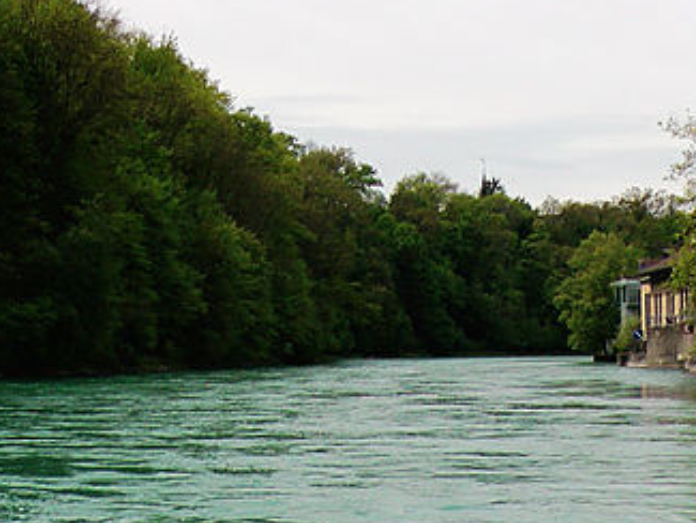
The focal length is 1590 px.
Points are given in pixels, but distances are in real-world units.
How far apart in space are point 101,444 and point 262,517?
420 inches

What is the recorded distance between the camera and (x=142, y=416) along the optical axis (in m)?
35.5

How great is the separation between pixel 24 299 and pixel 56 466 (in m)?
45.2

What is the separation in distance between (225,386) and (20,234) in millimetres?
17548

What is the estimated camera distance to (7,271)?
6716 centimetres

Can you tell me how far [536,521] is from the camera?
16.3 meters

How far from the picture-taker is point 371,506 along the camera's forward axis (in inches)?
695

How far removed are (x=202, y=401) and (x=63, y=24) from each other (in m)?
31.3

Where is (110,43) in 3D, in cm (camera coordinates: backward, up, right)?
(-7265, 990, -1082)

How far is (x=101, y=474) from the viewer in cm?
2141

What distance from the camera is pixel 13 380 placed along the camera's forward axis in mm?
60100

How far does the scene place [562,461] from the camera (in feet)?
78.0

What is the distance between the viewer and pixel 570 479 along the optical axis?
68.9 ft

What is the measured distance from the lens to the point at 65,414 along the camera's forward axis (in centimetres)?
3618

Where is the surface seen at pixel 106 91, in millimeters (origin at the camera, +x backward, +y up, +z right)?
(-71243, 7603, -10801)

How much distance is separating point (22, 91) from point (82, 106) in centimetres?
419

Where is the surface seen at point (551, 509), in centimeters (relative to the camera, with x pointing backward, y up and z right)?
(-1748, -271, 223)

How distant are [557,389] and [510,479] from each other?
34.9 metres
